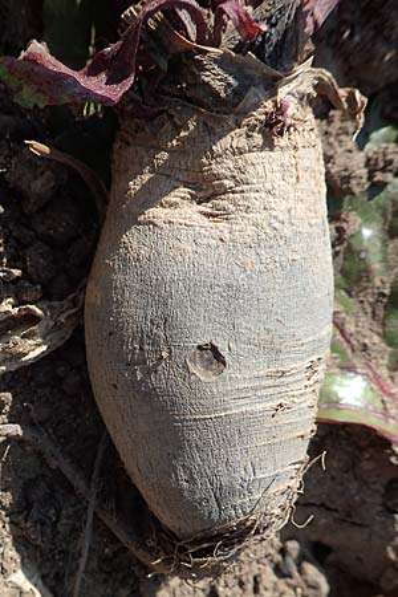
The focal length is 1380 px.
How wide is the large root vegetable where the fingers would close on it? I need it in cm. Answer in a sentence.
I'd say 8.9 cm.
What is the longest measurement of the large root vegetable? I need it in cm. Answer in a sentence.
It's about 18.0 cm long.
